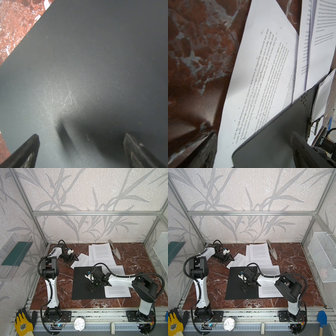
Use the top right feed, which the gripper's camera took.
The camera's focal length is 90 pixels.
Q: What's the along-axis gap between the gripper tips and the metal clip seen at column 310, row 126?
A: 15.7 cm
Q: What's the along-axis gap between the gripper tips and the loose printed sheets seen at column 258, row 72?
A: 5.2 cm
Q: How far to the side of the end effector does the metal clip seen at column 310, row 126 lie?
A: right: 19.1 cm
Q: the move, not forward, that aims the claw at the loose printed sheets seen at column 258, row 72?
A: right: 0.7 cm; up: 4.5 cm
